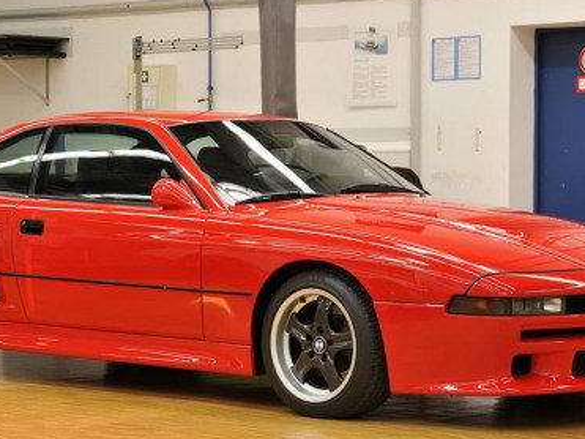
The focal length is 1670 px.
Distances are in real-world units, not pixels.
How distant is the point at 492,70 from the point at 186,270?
20.5 feet

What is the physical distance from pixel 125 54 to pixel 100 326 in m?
7.83

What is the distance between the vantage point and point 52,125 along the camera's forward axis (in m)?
8.01

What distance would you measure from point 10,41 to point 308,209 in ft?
27.7

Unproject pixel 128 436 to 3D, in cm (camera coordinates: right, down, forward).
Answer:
(-62, 83, 637)

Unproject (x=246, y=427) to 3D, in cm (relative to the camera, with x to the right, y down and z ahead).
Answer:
(-18, 82, 662)

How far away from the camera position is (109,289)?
7340 mm

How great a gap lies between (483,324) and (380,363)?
1.52 ft

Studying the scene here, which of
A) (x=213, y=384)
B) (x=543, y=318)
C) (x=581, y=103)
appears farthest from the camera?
(x=581, y=103)

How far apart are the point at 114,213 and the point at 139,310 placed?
1.49 ft

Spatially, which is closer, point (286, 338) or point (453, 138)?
point (286, 338)

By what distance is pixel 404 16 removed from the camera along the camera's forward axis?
13.2 m

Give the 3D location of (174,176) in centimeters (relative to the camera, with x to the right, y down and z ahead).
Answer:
(-52, -19, 739)

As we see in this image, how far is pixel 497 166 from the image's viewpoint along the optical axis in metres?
12.8

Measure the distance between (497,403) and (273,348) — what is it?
44.0 inches

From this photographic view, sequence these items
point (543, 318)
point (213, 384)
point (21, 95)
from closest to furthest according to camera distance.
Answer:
point (543, 318)
point (213, 384)
point (21, 95)

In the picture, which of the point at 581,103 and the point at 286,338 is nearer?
the point at 286,338

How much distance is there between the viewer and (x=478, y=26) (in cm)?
1289

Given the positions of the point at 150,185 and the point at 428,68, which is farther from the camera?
the point at 428,68

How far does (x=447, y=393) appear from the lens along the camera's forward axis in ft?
21.0

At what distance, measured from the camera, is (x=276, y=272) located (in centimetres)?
680

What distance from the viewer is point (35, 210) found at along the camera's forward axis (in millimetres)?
7676

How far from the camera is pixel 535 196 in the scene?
13.1 metres
